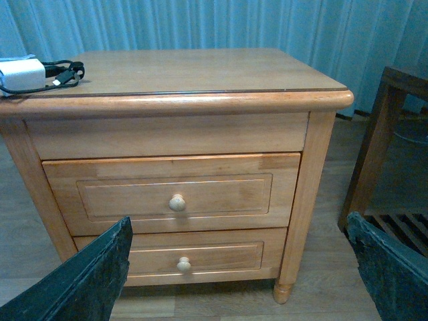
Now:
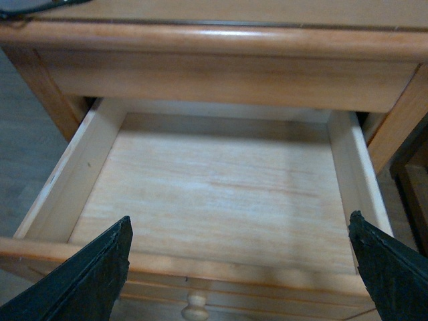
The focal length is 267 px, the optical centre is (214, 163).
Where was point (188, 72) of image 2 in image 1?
[150, 130]
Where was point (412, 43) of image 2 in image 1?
[297, 98]
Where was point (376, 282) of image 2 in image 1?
on the gripper
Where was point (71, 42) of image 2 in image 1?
[58, 111]
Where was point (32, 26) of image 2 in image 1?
[28, 101]
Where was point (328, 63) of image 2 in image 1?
[249, 115]
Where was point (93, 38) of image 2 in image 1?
[76, 107]
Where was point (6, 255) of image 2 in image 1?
out of view
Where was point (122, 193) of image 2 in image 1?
hidden
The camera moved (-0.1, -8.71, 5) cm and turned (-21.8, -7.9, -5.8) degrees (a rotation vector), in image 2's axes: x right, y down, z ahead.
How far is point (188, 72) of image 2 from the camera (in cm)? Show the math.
Same point in image 1: (150, 130)
Lens distortion: small
Corrected for the turn = (150, 130) rotated by (21.8, 7.9, 5.8) degrees = (192, 13)
Disparity in y = 13 - 72 = -59 px
Pixels from centre = 13 - 163 = -150 px
Depth = (focal length * move down - pixels from centre * move ahead) / disparity = (267 * (-8.71) - (-150) * 5) / (-59) = (-2325.57 - (-750)) / (-59) = -1575.57 / (-59) = 26.7 cm
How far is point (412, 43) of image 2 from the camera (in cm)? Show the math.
Same point in image 1: (297, 98)
Lens distortion: small
Corrected for the turn = (297, 98) rotated by (21.8, 7.9, 5.8) degrees = (375, -22)
Disparity in y = -22 - 43 = -65 px
Pixels from centre = -22 - 163 = -185 px
Depth = (focal length * move down - pixels from centre * move ahead) / disparity = (267 * (-8.71) - (-185) * 5) / (-65) = (-2325.57 - (-925)) / (-65) = -1400.57 / (-65) = 21.5 cm
